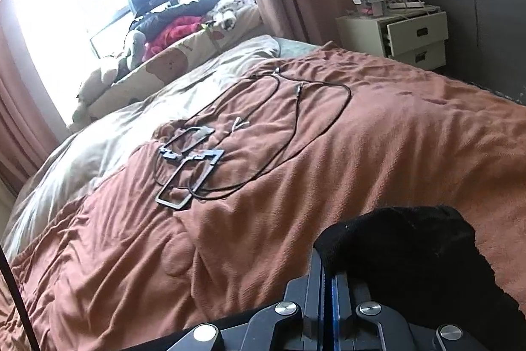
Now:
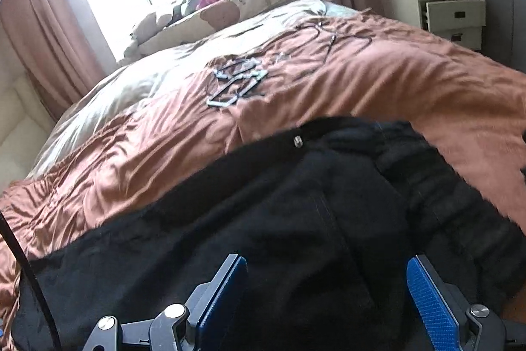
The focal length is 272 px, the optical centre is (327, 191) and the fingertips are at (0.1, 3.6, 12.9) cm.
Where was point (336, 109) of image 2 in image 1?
[335, 218]
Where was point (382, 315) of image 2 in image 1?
out of view
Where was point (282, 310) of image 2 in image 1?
out of view
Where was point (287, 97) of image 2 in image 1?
[258, 201]
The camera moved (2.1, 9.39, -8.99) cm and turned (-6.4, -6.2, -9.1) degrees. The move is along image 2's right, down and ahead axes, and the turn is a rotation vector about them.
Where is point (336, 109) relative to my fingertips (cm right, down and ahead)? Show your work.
Match in image 1: (335, 218)
Lens distortion: small
With the camera's turn undone = (335, 218) rotated by (6.4, 6.2, 9.1) degrees = (362, 191)
Disparity in y = 191 - 109 = 82 px
Pixels from centre = 191 - 191 = 0 px
Depth = (focal length * move down - pixels from centre * move ahead) / disparity = (272 * 9.39 - 0 * (-8.99)) / 82 = (2554.08 - 0) / 82 = 2554.08 / 82 = 31.1 cm
Right of the camera ≈ 1.0 cm
Down from the camera ≈ -9.7 cm
Offset = (right, down, depth) - fingertips = (1.0, -9.7, 31.1) - (0.1, 3.6, 12.9) = (0.9, -13.3, 18.2) cm
Would the fingertips close on that exact spot? no
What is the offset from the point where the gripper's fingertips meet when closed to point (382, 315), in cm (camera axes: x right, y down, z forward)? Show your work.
Match in image 1: out of view, so can't triangulate
Depth ≈ 14.7 cm
Right of the camera ≈ 3.2 cm
Down from the camera ≈ 7.3 cm
Offset = (right, down, depth) - fingertips = (3.2, 7.3, 14.7) - (0.1, 3.6, 12.9) = (3.1, 3.7, 1.8) cm
Would the fingertips close on that exact spot? no
